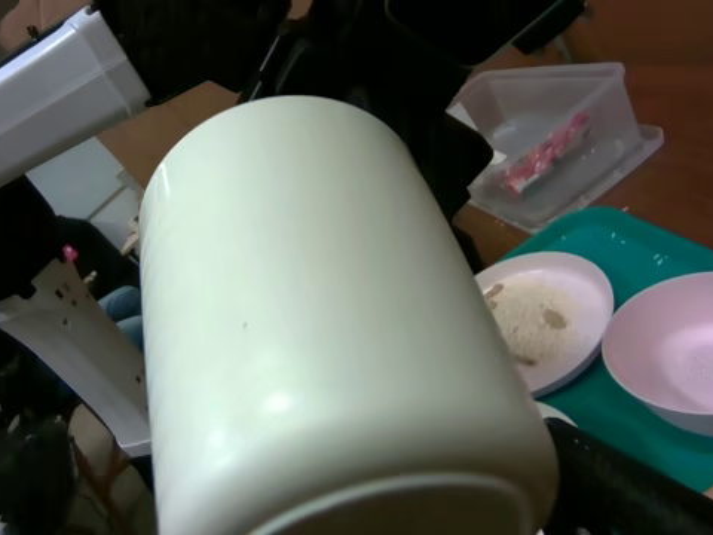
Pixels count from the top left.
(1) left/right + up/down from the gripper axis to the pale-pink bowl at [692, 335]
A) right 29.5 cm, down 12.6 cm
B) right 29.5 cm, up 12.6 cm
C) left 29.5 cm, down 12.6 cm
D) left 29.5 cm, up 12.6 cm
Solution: A
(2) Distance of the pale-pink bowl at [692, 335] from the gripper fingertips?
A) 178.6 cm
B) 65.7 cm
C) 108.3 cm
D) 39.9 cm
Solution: D
